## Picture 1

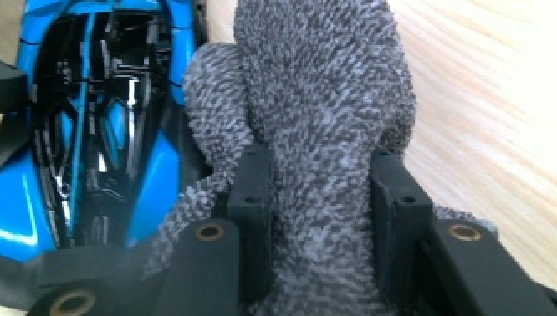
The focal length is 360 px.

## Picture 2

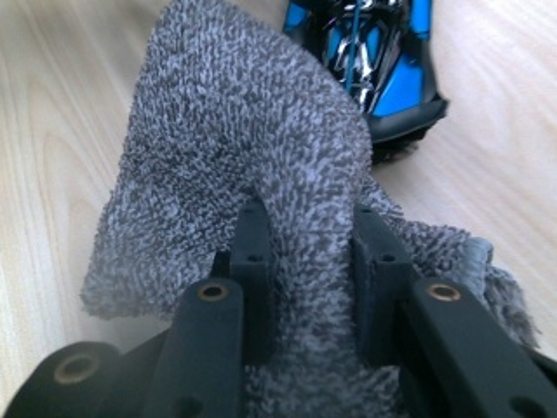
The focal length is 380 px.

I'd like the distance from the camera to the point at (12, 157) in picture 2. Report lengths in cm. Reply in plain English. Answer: 17.9 cm or so.
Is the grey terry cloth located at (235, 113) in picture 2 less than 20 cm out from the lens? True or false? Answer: True
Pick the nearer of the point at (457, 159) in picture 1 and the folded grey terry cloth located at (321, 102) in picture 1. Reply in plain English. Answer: the folded grey terry cloth located at (321, 102) in picture 1
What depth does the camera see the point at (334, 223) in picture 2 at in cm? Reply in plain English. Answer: Approximately 8.4 cm.
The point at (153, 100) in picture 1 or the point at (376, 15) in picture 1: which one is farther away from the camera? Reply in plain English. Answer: The point at (153, 100) in picture 1, by depth.
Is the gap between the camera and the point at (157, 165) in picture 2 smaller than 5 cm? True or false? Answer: False
